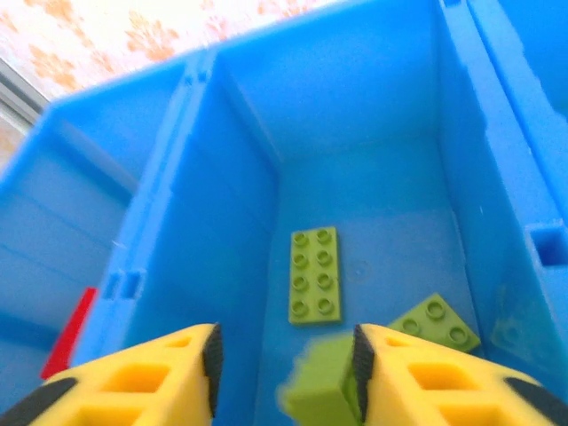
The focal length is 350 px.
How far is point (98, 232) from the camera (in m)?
0.296
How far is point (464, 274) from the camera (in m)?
0.198
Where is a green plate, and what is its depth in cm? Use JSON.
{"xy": [314, 273], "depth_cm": 22.2}
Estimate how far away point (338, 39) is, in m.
0.210
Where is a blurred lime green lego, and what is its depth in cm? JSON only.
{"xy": [324, 390], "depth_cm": 10.4}
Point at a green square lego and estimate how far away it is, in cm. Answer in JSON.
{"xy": [435, 321], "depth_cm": 18.2}
